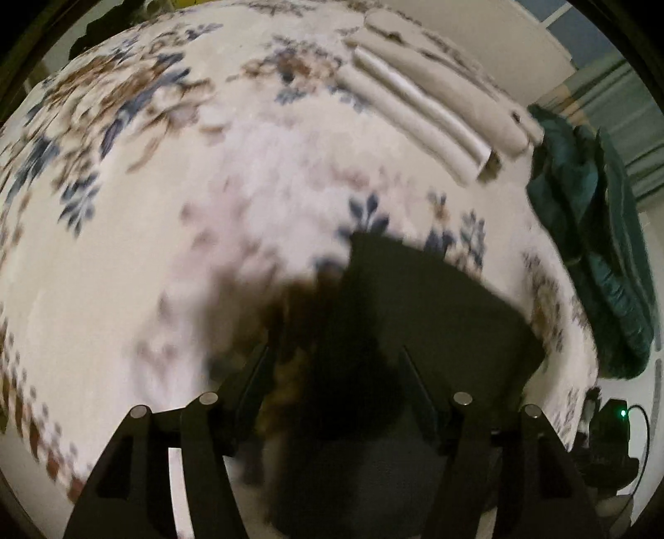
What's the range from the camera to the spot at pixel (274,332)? 17.6 centimeters
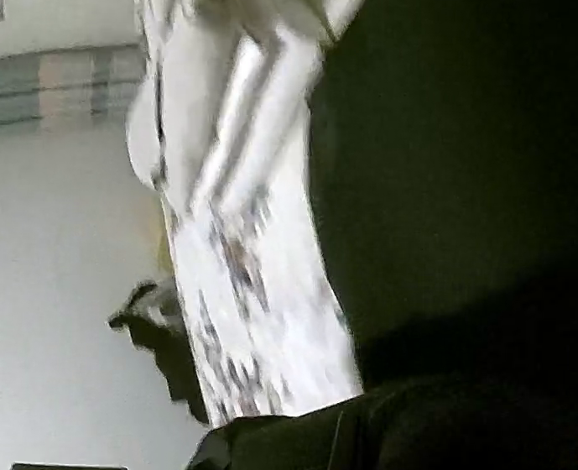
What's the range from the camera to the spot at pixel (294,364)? 52.5 centimeters
